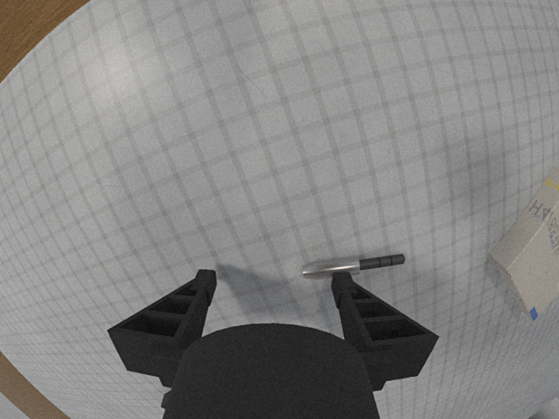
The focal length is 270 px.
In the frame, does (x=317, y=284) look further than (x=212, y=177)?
Yes

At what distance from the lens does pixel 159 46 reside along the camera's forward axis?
4.38 inches

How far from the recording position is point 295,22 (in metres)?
0.11

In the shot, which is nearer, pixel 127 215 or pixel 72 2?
pixel 127 215

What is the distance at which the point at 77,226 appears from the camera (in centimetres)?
14.5

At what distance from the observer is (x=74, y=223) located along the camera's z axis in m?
0.14

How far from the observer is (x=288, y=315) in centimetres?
17.3

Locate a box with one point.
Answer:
(533,251)

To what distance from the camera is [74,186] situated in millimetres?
136

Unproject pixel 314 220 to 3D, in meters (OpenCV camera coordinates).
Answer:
(0.019, 0.006, 0.148)

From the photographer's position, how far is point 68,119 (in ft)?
0.40

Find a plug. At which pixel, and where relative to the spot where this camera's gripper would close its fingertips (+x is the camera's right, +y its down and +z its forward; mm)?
[348, 265], offset (41, -7, 1)

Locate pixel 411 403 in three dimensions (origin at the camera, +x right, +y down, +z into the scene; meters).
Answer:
(0.153, 0.225, 0.238)

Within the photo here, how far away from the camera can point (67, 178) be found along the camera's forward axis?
0.13 m

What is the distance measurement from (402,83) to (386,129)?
0.03 meters

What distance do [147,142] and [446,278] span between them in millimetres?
210

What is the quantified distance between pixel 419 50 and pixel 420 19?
19mm

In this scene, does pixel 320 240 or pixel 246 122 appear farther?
pixel 320 240

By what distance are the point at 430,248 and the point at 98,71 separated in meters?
0.22
